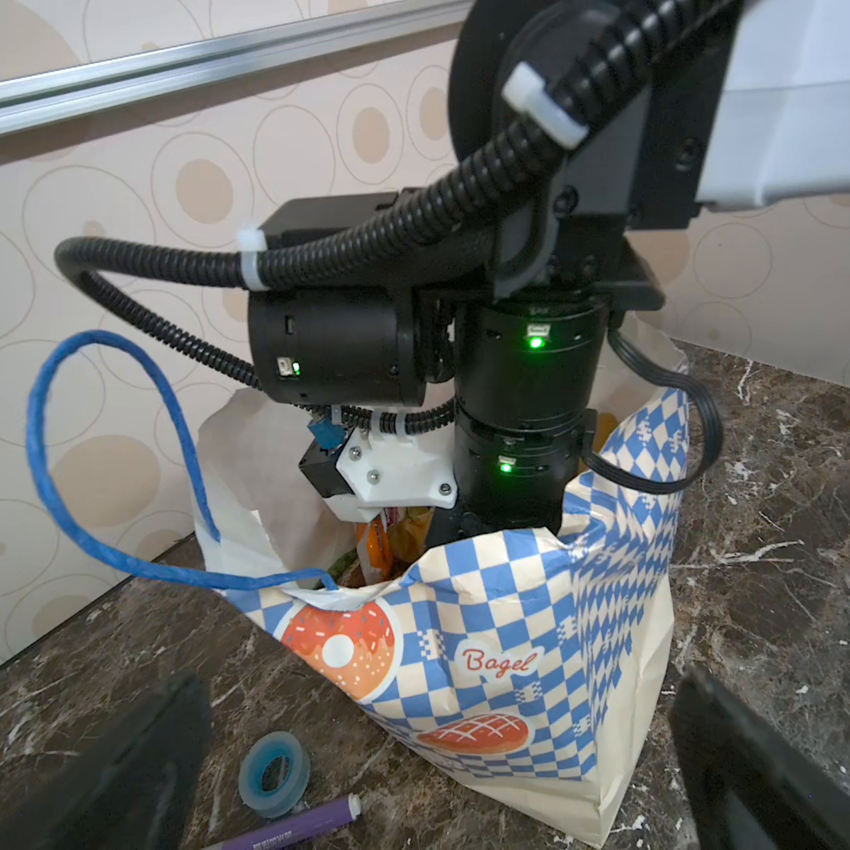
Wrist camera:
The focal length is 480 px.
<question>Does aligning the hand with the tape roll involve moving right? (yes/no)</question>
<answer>No.</answer>
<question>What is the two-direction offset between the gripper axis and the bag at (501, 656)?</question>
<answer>Right by 2.4 centimeters, down by 7.6 centimeters.</answer>
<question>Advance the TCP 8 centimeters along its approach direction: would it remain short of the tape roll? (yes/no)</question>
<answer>Yes.</answer>
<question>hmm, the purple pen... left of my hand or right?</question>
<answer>Left.</answer>
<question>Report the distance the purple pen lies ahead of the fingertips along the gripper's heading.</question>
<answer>12.1 centimeters.</answer>
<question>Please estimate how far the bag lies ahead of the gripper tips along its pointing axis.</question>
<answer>6.8 centimeters.</answer>
